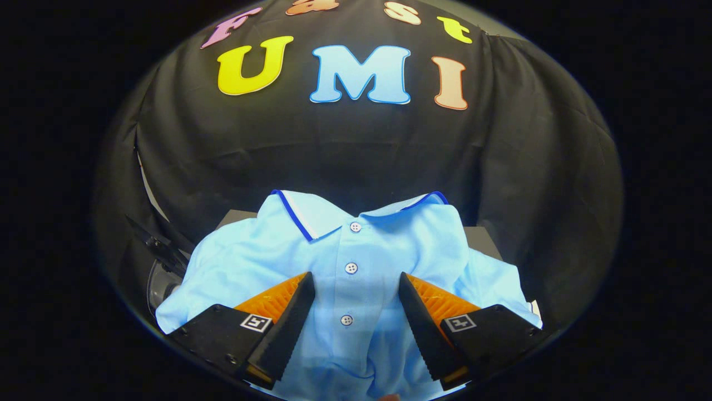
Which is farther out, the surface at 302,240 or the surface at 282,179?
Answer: the surface at 282,179
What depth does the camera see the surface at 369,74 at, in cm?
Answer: 47.1 cm
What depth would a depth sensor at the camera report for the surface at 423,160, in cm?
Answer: 68.5 cm
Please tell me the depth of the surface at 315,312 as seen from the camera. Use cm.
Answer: 12.0 cm
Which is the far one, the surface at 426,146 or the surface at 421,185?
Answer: the surface at 421,185
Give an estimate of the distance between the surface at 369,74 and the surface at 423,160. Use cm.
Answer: 43.8 cm
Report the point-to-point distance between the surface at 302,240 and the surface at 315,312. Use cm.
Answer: 8.0 cm
